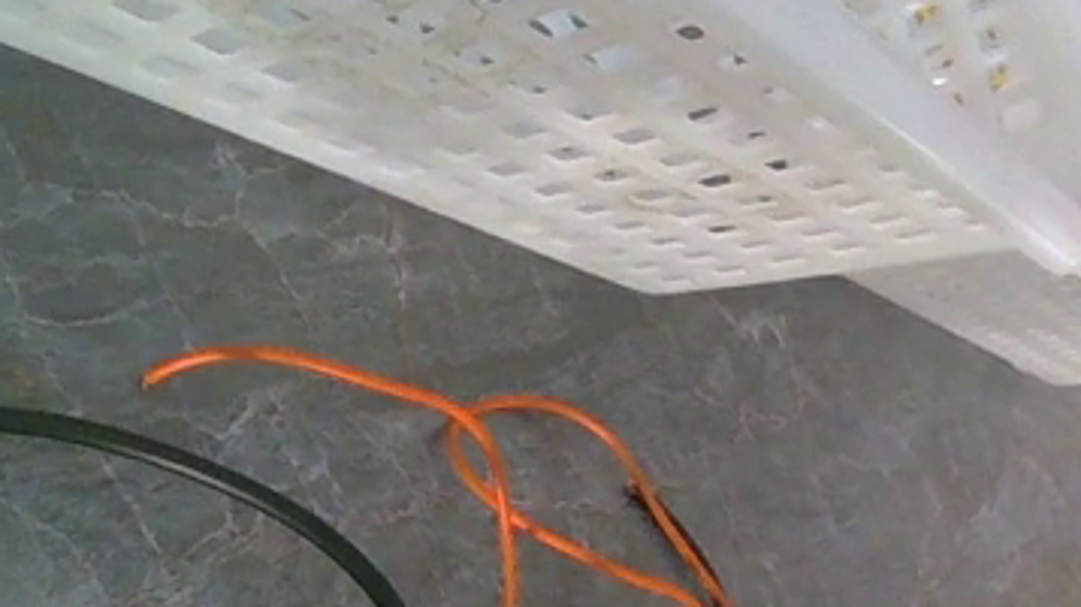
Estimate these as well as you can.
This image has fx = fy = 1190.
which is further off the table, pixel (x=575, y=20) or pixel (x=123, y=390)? pixel (x=575, y=20)
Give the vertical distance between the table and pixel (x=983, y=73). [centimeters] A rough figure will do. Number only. 8
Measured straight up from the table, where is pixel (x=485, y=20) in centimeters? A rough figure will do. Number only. 7
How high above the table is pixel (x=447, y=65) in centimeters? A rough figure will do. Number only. 6
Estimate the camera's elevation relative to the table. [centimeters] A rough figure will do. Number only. 15
